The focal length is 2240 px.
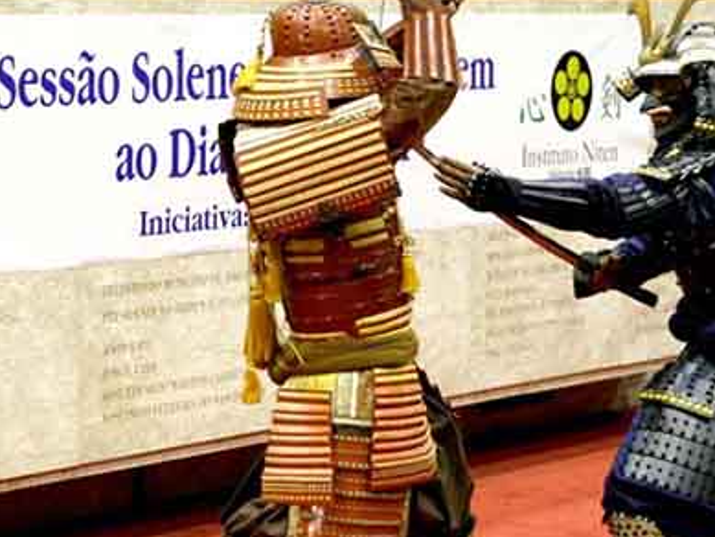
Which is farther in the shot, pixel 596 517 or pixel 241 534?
pixel 596 517

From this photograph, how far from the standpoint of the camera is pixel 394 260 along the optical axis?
5341 mm

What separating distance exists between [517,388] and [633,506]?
10.8 ft

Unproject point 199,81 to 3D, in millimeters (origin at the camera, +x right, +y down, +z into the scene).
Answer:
(-541, -639, 7645)

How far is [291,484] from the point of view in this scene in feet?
17.0

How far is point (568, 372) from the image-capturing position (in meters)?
9.33

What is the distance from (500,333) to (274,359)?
12.0 feet

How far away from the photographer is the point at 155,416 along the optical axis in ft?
24.9

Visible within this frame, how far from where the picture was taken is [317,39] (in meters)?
5.25

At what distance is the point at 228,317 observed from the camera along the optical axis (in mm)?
7819

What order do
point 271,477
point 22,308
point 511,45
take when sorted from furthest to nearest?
point 511,45
point 22,308
point 271,477

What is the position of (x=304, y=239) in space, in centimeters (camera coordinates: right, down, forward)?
(-13, -7, 527)

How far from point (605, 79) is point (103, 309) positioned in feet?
9.32

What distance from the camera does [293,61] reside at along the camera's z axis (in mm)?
5256

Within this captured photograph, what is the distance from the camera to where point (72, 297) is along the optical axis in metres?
7.30

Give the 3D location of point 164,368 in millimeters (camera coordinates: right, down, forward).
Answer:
(-657, 341, 7594)

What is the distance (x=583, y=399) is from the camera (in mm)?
10141

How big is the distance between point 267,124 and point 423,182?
3296mm

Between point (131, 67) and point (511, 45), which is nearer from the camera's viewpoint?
point (131, 67)

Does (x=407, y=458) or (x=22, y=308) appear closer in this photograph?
(x=407, y=458)

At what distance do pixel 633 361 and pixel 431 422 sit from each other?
4325 mm

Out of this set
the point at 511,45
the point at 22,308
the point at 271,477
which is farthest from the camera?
the point at 511,45

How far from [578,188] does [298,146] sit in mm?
884
